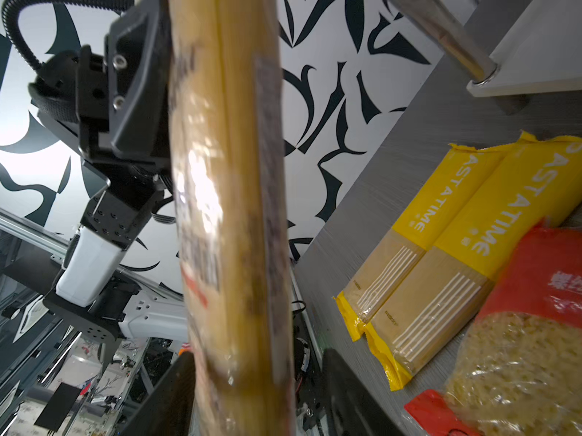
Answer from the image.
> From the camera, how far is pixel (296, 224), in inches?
28.6 inches from the camera.
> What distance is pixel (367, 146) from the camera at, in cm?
It's roughly 68.7 centimeters from the lens.
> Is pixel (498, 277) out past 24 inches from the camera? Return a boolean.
False
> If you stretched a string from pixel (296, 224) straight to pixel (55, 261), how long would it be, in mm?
About 727 millimeters apart.
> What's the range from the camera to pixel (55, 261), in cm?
64.8 centimeters, roughly.
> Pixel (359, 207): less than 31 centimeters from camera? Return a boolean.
False
